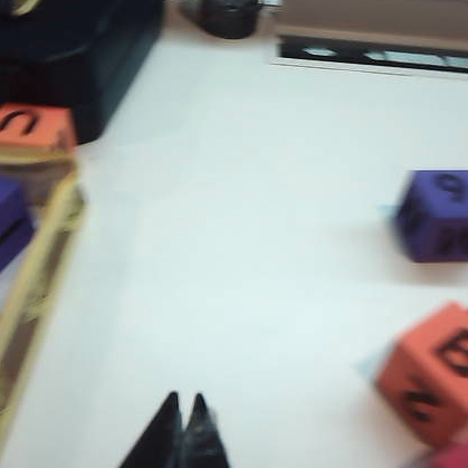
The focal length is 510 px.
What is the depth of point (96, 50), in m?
0.419
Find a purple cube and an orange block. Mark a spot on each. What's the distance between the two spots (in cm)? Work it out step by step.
Purple cube: pixel (446, 217), depth: about 35.1 cm
Orange block: pixel (449, 371), depth: about 26.6 cm
Gap in the image plane: about 8.6 cm
Depth gap = 35.1 - 26.6 = 8.5 cm
Straight-line distance = sqrt(gap in the image plane^2 + depth gap^2) = sqrt(8.6^2 + 8.5^2) = 12.1 cm
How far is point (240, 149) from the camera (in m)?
0.469
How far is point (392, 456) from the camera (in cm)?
28.1
